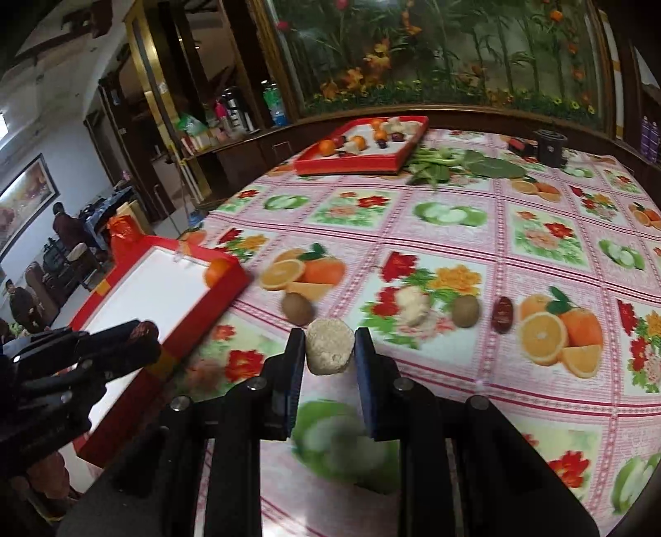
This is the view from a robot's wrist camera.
the depth at the spot at column 271, row 86 in cm?
117
Check: the spot at column 463, row 421 nearer than 4 centimeters to camera?
no
How far is the spot at column 185, row 224 from where the picture was taken in cm?
263
